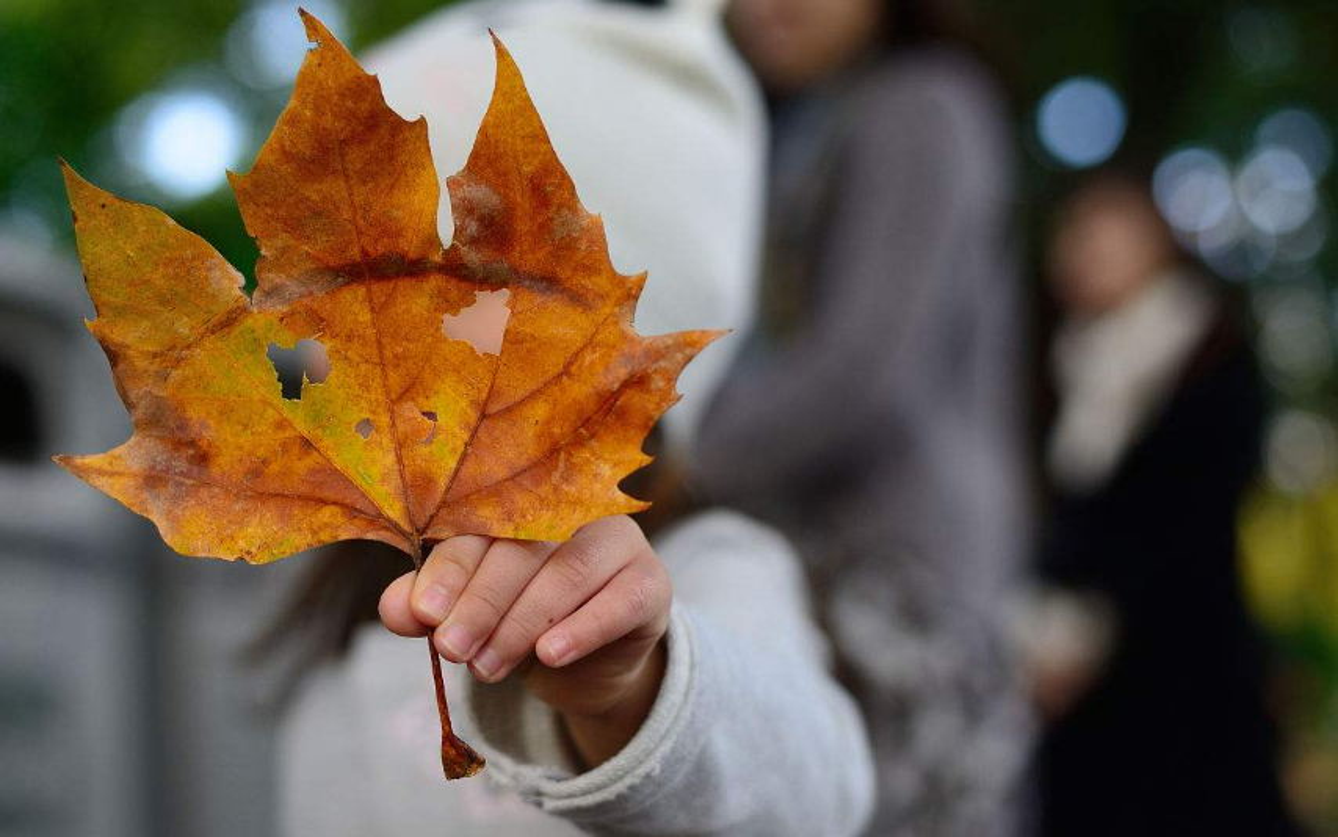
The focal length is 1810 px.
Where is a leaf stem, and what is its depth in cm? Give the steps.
Pixel: (452, 745)
Endpoints: (414, 541), (461, 776)
Span in pixels = √((461 - 414)² + (776 - 541)²) = 240 px
Actual span ≈ 6.6 cm
Distance = focal length · actual span / span in pixels = 1810 · 6.6 / 240 = 49.8 cm
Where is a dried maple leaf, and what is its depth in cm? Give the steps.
Pixel: (383, 345)
Endpoints: (94, 333), (708, 339)
Span in pixels = √((708 - 94)² + (339 - 333)²) = 614 px
Actual span ≈ 17.1 cm
Distance = focal length · actual span / span in pixels = 1810 · 17.1 / 614 = 50.4 cm
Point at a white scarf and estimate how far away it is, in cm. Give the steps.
Pixel: (1121, 375)
Endpoints: (1053, 480), (1185, 275)
Span in pixels = √((1185 - 1053)² + (480 - 275)²) = 244 px
Actual span ≈ 24.9 cm
Distance = focal length · actual span / span in pixels = 1810 · 24.9 / 244 = 184.7 cm
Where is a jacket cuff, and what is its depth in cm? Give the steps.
Pixel: (550, 754)
Endpoints: (488, 765), (691, 709)
Span in pixels = √((691 - 488)² + (765 - 709)²) = 211 px
Actual span ≈ 7.0 cm
Distance = focal length · actual span / span in pixels = 1810 · 7.0 / 211 = 60.0 cm
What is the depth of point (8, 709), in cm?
135.8
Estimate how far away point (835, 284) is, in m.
1.130
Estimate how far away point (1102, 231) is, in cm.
201.8
